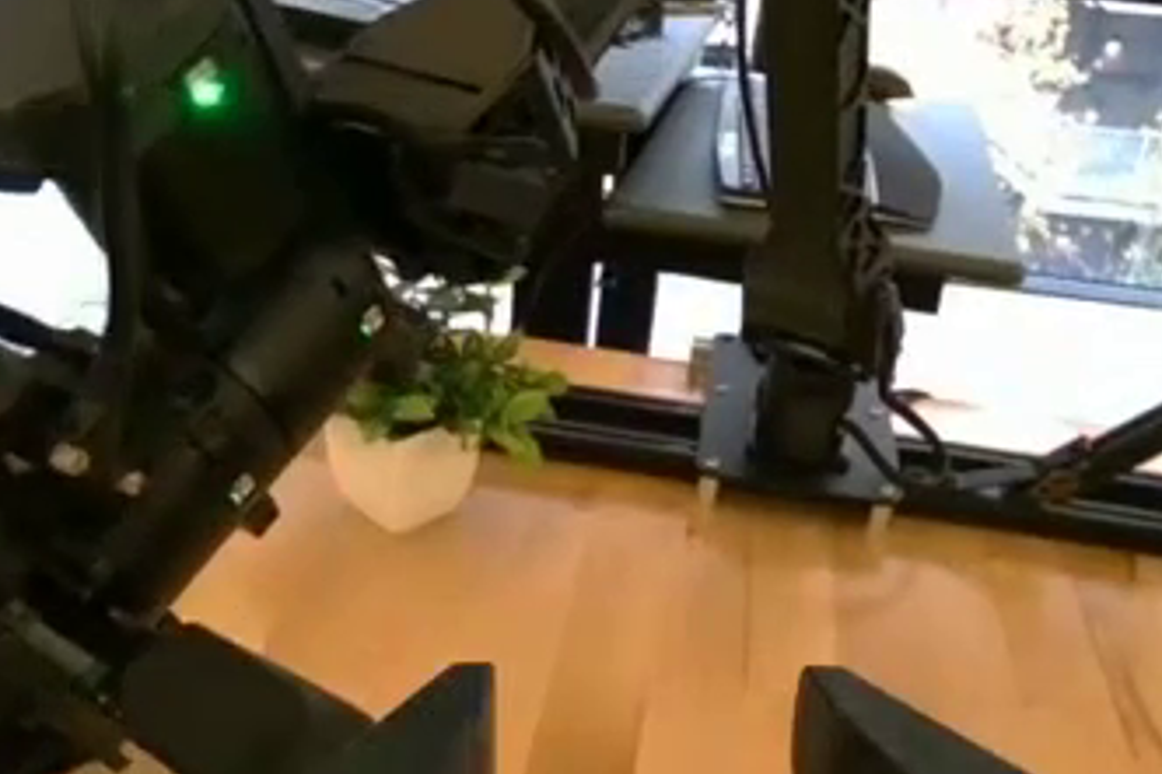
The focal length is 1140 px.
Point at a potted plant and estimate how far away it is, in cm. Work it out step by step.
Position in the image: (460, 404)
Edge pixels: (380, 525), (500, 336)
Size in the image = sqrt((500 - 380)^2 + (525 - 336)^2) = 224 px
Physical size ≈ 12.7 cm
Depth = focal length * physical size / size in the image = 1140 * 12.7 / 224 = 64.6 cm
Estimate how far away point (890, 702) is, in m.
0.09
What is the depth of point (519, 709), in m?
0.54
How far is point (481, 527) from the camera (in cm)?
67.1
